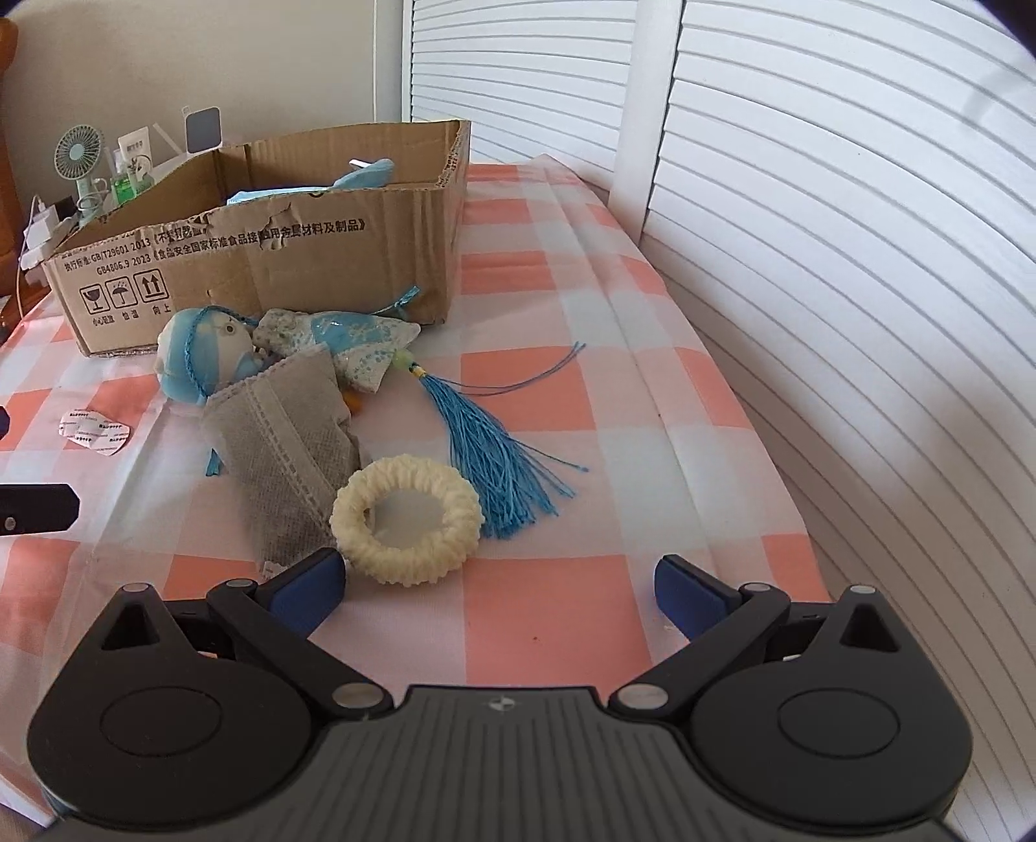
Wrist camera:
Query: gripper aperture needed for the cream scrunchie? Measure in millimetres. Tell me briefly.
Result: Maybe 47 mm.
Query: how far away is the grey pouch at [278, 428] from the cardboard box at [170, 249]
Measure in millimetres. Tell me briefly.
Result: I get 127 mm.
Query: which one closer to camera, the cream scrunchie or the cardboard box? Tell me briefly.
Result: The cream scrunchie is closest.
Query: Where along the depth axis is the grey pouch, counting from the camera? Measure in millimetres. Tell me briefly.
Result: The camera is 166 mm from the grey pouch.
